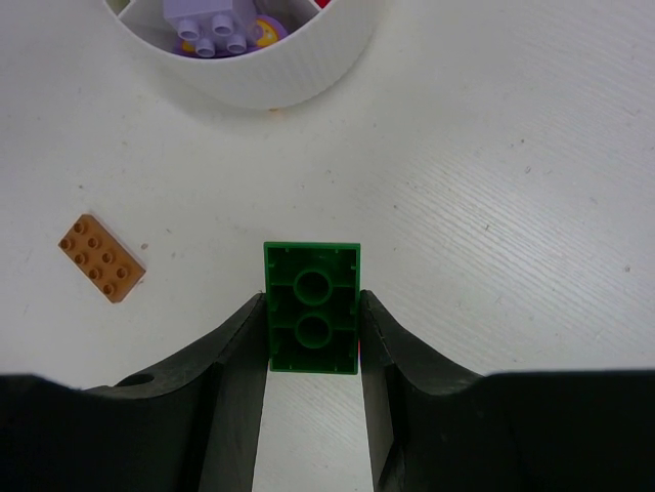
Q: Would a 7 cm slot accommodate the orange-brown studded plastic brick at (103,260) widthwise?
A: Yes.
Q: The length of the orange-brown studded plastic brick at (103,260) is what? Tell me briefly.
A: Approximately 6.4 cm.
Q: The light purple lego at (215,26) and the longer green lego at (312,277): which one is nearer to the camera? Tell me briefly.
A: Pretty sure it's the longer green lego.
